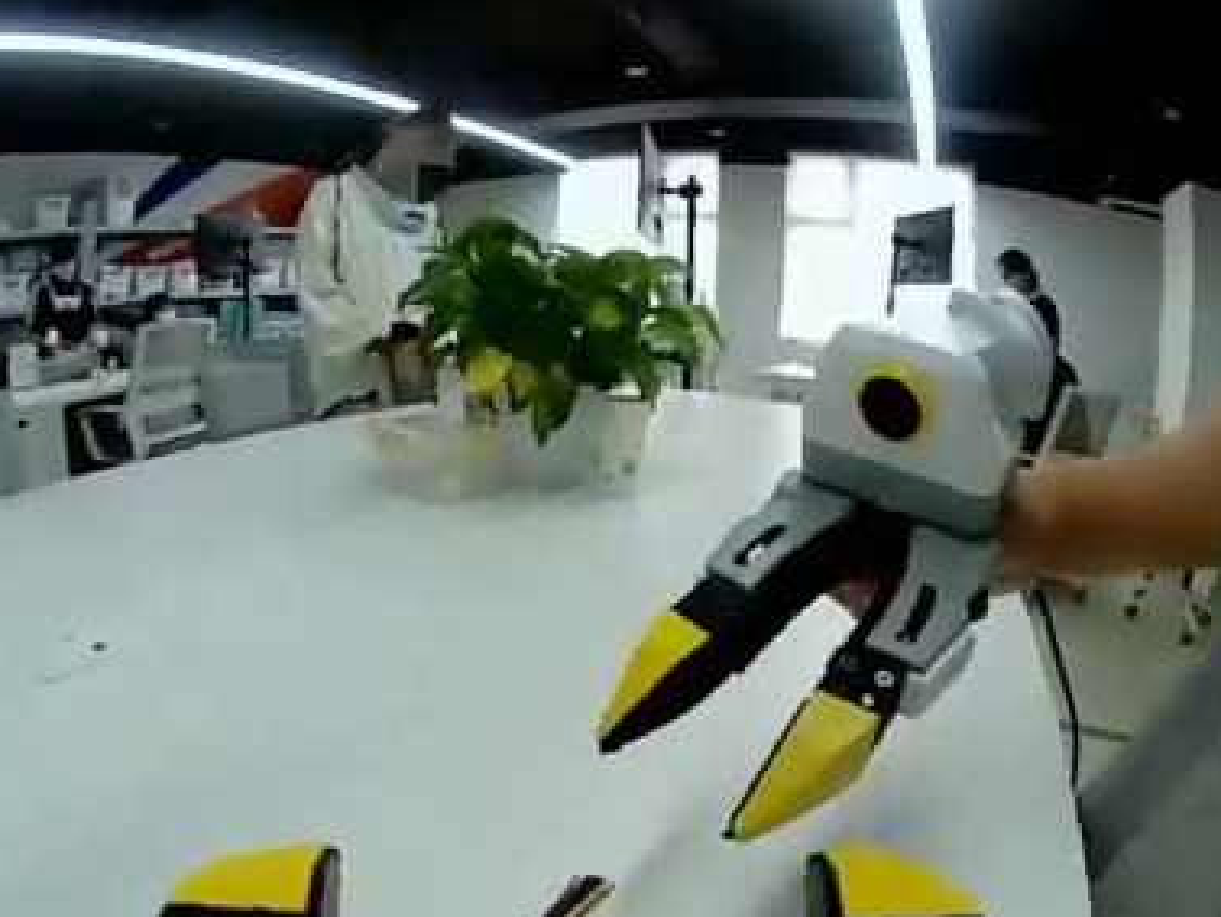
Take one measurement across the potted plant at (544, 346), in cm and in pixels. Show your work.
True size ≈ 25.4 cm
Opposite edges: (483, 411), (635, 251)
Size in pixels = √((635 - 483)² + (411 - 251)²) = 221 px
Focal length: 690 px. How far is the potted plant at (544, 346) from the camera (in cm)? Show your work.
Depth = focal length · true size / size in pixels = 690 · 25.4 / 221 = 79.3 cm
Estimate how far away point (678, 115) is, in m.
4.40
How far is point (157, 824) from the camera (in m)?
0.25
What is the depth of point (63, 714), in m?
0.31
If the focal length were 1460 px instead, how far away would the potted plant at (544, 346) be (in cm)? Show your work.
Depth = focal length · true size / size in pixels = 1460 · 25.4 / 221 = 167.8 cm
